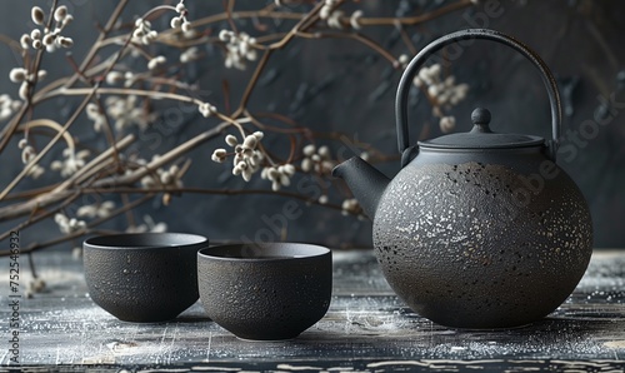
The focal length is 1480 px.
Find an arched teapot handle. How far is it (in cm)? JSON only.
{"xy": [459, 39], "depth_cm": 98.7}
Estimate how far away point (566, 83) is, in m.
1.350
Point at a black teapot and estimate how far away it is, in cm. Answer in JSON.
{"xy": [476, 214], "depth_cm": 95.2}
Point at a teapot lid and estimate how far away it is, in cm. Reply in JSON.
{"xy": [483, 137], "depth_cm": 98.6}
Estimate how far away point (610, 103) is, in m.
1.350
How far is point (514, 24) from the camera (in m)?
1.341
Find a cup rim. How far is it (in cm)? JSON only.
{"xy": [264, 245], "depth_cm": 101.6}
